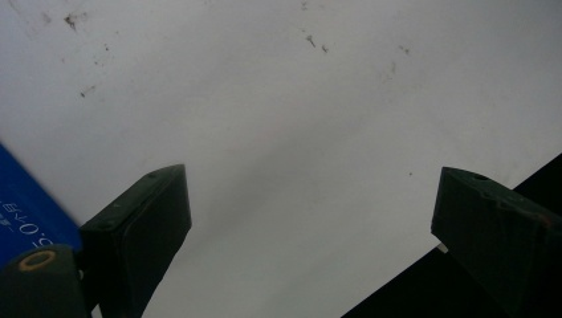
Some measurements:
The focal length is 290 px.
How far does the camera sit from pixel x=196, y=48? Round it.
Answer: 17 cm
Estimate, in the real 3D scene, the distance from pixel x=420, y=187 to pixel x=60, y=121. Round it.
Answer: 23 cm
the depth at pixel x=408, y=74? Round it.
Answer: 18 cm
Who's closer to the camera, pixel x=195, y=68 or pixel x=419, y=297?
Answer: pixel x=195, y=68
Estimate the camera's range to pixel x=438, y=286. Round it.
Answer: 20 cm
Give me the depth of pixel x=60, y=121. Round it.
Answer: 17 cm
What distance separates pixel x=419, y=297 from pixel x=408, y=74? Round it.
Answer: 16 cm
